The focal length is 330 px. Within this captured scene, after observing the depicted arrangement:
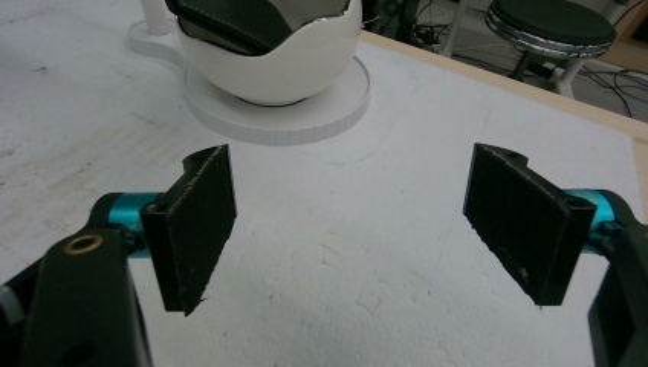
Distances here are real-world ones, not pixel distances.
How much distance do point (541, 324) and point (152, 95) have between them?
32.2 centimetres

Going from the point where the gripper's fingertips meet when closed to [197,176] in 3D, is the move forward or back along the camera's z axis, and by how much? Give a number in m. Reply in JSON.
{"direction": "back", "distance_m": 0.024}

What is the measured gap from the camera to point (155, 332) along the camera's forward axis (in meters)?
0.16

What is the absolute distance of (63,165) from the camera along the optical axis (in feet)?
0.73

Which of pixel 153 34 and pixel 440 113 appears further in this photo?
pixel 153 34

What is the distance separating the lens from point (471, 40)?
2023mm

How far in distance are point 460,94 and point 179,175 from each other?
0.884 feet

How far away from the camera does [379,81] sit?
0.33m

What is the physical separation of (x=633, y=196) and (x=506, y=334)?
176mm

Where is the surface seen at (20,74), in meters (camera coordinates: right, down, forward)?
(-0.265, -0.095, 0.289)

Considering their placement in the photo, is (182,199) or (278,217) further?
(278,217)

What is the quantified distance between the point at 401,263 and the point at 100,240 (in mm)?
160

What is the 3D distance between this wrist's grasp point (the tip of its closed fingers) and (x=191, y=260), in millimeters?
53

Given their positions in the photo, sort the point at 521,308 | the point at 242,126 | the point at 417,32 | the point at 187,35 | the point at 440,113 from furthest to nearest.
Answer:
1. the point at 417,32
2. the point at 440,113
3. the point at 242,126
4. the point at 187,35
5. the point at 521,308

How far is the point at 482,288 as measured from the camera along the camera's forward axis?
18.8cm

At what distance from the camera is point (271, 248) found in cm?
19.4

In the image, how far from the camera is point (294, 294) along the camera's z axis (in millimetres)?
177

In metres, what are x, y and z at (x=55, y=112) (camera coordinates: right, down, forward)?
(-0.210, -0.055, 0.258)

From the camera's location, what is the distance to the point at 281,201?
0.22 metres

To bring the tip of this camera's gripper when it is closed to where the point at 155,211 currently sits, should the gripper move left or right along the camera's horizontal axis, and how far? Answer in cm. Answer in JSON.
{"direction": "left", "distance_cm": 4.6}

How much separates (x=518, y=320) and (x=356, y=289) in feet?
0.29

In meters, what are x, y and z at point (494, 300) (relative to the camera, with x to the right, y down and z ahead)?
(0.095, 0.065, 0.184)

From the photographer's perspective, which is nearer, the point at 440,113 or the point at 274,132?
the point at 274,132

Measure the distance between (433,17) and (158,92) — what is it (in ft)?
7.17

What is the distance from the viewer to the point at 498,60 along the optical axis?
1.88m

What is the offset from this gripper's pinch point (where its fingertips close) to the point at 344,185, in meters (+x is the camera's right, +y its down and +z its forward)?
(0.006, -0.005, 0.120)

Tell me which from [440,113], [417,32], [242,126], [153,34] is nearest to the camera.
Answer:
[242,126]
